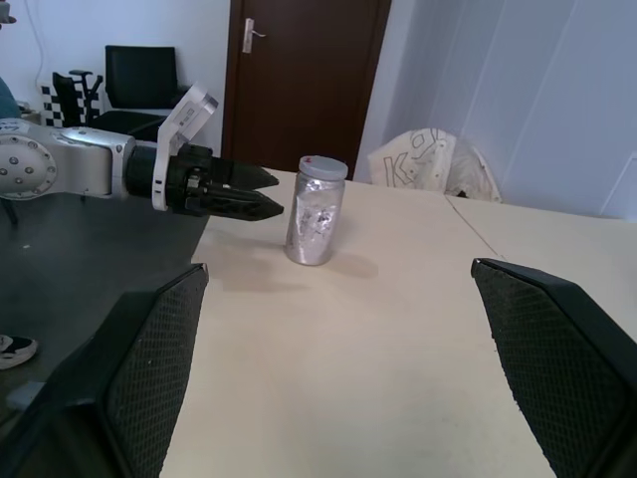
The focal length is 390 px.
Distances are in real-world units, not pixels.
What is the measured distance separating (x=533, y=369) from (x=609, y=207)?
1.00 m

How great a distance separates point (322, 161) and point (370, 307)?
156 mm

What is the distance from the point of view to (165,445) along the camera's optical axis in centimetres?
7.3

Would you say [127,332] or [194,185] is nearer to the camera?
[127,332]

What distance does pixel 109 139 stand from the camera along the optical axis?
0.34m

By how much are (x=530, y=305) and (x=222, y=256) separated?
1.208ft

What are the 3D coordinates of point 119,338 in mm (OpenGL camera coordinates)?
(-31, -17, -63)

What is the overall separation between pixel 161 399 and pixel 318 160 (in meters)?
0.36

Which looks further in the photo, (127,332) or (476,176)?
(476,176)

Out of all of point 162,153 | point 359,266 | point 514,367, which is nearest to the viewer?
point 514,367

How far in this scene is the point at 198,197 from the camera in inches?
13.33

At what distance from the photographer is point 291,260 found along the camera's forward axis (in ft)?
1.44

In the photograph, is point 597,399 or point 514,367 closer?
point 597,399

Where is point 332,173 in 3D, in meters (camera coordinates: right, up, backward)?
(0.022, 0.063, -0.392)

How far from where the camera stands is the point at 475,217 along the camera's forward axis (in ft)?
2.22

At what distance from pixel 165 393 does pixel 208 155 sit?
1.023 ft

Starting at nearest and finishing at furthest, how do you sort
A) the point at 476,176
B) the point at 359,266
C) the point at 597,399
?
the point at 597,399 < the point at 359,266 < the point at 476,176

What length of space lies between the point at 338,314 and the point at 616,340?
1.018 feet

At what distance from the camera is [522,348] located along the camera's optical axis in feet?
0.27

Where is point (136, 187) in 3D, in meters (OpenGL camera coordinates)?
(-0.155, 0.043, -0.347)

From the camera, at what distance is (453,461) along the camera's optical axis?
0.811 ft

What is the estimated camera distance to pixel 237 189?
1.143 ft

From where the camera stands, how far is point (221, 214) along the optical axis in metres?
0.35
